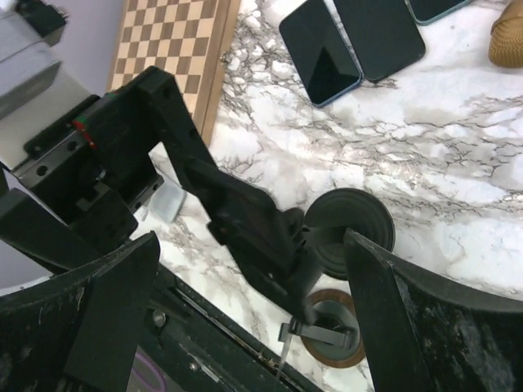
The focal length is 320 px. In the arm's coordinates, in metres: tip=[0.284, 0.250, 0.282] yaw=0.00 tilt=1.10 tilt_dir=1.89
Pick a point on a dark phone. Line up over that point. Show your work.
Dark phone: at (423, 15)
Going straight down, the gripper lands at: (284, 239)
Gap right in the picture: about 0.068 m
Gap up in the picture: about 0.250 m
Picture right, in the arm's axes = (cos(yaw), sin(yaw)) = (cos(0.00), sin(0.00)) = (1.000, 0.000)
Picture up, in the arm's axes = (-sin(yaw), cos(yaw)) = (0.000, 1.000)
Move = gap right * picture right + gap up * picture up = 0.068 * (1.000, 0.000) + 0.250 * (0.000, 1.000) = (0.068, 0.250) m
Goal = tip + move = (0.284, 0.250) + (0.068, 0.250) = (0.352, 0.500) m
Distance to move = sqrt(0.068^2 + 0.250^2) = 0.259 m
Lined up to begin with (within 0.02 m)? 0.259 >= 0.02, so no
